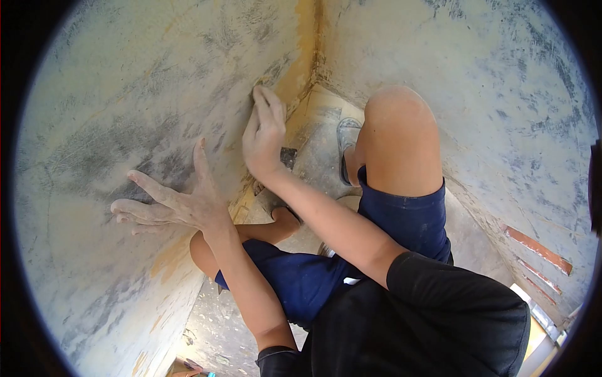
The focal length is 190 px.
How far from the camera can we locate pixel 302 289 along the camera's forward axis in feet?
1.223

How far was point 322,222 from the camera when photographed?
0.322 meters

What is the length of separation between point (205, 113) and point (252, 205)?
0.659 m

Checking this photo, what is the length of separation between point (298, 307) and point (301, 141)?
610mm

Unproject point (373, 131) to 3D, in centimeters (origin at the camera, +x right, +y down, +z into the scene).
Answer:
(8.6, -7.6, 23.8)

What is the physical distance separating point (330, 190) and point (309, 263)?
0.446m

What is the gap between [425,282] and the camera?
0.656 ft

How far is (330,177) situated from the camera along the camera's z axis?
0.815 m

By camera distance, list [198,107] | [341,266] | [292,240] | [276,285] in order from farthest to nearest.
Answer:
[292,240]
[341,266]
[276,285]
[198,107]

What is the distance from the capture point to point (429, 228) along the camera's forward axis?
0.885ft

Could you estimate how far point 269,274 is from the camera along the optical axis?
14.70 inches

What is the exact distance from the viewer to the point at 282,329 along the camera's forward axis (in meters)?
0.310

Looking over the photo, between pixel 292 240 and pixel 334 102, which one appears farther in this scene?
pixel 292 240

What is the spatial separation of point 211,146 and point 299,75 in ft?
1.109

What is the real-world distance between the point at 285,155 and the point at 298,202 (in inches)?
18.53

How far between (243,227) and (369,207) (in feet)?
1.138

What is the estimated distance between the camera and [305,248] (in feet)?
2.936

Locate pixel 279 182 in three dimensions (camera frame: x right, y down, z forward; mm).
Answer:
(-51, -11, 333)

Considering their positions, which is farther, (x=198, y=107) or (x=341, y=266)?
(x=341, y=266)

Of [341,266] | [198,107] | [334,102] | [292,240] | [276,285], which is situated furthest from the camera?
[292,240]

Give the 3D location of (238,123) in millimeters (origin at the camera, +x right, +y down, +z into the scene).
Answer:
(-134, -124, 337)

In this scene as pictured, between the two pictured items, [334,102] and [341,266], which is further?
[334,102]

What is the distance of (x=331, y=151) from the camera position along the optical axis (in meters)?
0.788
